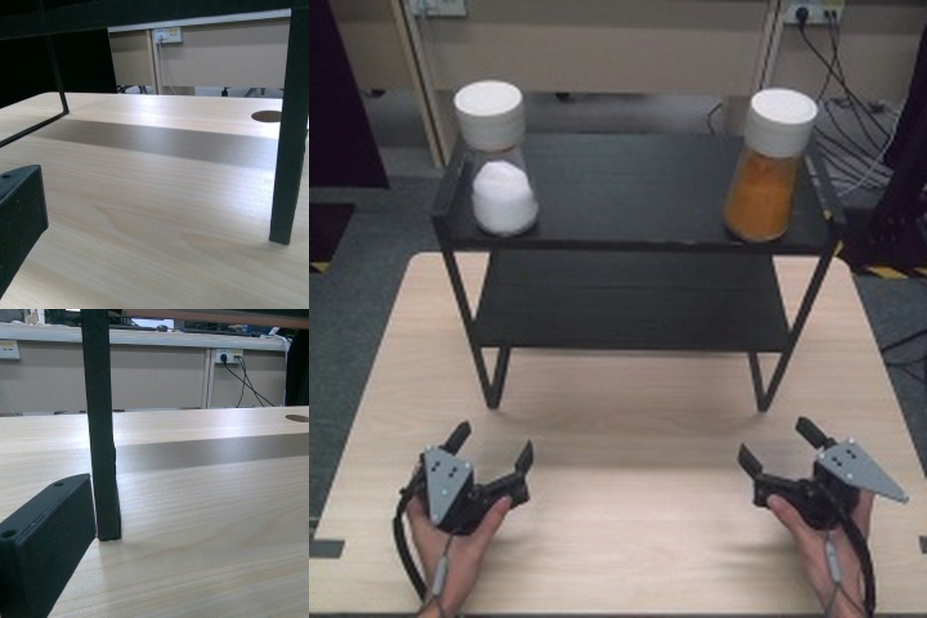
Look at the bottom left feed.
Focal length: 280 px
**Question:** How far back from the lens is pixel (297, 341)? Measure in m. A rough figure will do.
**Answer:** Roughly 1.2 m.

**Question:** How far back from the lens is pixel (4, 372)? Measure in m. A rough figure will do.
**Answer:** Roughly 1.4 m.

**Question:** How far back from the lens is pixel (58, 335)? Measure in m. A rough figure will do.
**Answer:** Roughly 1.3 m.

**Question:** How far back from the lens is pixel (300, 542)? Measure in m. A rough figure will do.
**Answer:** Roughly 0.2 m.

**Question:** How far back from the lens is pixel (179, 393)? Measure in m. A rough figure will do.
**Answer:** Roughly 1.5 m.

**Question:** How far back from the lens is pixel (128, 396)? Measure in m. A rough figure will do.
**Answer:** Roughly 1.5 m.

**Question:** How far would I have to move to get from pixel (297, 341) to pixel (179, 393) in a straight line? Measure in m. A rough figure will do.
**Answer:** It comes to 0.6 m.

